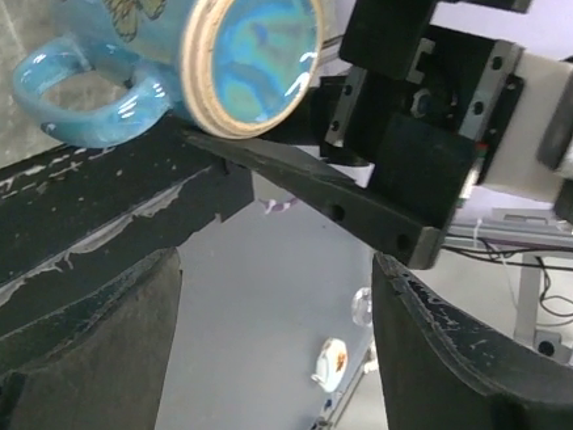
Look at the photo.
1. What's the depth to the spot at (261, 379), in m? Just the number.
0.671
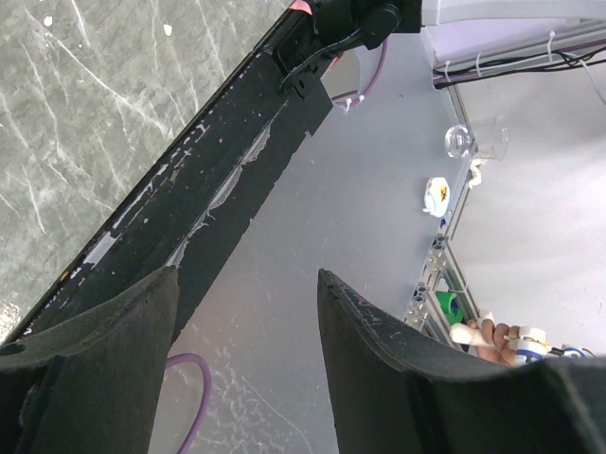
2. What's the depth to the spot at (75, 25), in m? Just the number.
0.306
